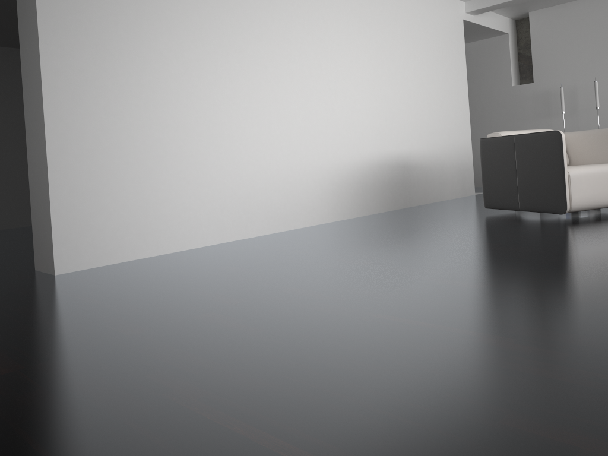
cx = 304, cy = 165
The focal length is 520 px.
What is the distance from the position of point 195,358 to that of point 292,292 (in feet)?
2.48

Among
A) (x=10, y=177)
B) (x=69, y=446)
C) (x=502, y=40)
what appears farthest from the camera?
(x=502, y=40)

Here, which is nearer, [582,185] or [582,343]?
[582,343]

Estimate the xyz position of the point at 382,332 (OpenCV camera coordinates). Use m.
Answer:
(0.24, 0.52, 1.62)

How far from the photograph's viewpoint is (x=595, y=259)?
8.04ft

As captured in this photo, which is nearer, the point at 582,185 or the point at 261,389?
the point at 261,389

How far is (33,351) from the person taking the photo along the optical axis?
5.50 ft

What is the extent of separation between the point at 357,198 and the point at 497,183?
129 centimetres

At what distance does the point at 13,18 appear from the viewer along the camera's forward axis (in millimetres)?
5420

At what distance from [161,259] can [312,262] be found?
3.44 ft

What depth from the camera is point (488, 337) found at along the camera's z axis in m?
1.51

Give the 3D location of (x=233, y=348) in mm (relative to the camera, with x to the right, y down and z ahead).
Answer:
(-211, 550, 1567)

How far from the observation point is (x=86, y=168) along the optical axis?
3.18 metres

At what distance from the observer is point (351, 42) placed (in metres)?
5.07

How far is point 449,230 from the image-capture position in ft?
12.2

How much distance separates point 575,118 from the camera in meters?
7.16

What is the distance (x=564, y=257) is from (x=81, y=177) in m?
2.70

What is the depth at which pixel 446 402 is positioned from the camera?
113 cm

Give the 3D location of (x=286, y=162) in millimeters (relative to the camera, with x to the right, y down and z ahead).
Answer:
(-146, -19, 4369)

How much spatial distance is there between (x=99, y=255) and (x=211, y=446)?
2435 mm

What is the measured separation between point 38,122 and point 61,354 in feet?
6.10

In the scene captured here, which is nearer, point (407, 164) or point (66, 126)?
point (66, 126)

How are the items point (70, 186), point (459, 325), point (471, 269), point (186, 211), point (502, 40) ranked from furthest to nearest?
point (502, 40) → point (186, 211) → point (70, 186) → point (471, 269) → point (459, 325)
